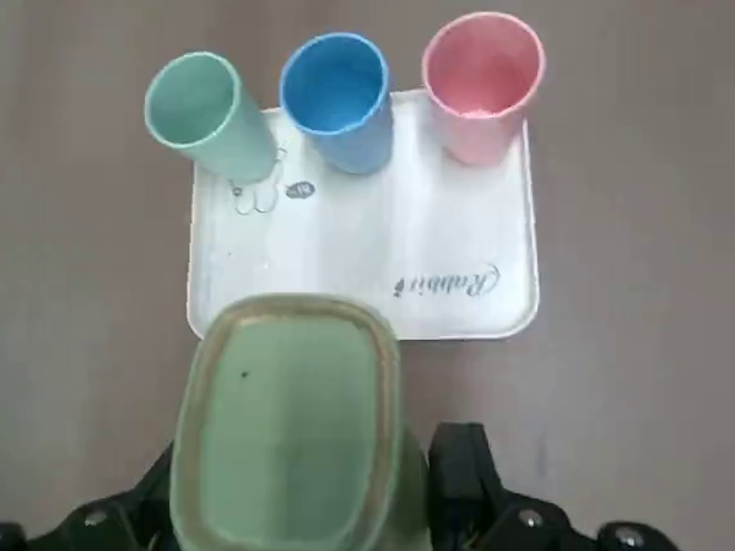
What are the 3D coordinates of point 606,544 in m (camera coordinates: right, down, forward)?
(0.045, 0.050, 0.087)

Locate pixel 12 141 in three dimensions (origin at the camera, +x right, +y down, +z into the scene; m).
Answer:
(-0.396, -0.149, 0.527)

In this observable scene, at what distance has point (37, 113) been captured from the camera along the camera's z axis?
527 mm

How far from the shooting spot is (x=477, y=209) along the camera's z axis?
1.320ft

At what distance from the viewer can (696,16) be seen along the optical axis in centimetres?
39.7

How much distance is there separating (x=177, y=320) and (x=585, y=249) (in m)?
0.364

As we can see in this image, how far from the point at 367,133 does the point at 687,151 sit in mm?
257

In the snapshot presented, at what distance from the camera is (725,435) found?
33.5 centimetres

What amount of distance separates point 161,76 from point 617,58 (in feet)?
1.226

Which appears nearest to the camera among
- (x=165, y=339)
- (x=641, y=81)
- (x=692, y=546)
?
(x=692, y=546)

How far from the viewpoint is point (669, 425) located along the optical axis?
13.53 inches

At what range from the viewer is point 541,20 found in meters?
0.424

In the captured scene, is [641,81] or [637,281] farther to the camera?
[641,81]

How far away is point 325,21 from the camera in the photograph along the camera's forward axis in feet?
1.545

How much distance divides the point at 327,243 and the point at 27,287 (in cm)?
32.5

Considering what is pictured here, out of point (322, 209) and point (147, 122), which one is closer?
point (147, 122)

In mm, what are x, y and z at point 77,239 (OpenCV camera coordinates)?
(-298, -37, 484)

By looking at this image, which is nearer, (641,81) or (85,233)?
(641,81)

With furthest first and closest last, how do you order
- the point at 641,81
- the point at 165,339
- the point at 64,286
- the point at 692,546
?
the point at 64,286
the point at 165,339
the point at 641,81
the point at 692,546

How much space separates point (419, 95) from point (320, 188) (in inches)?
4.75

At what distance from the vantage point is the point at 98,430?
43.8cm

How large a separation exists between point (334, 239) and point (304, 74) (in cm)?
13.8

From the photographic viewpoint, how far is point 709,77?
0.385m
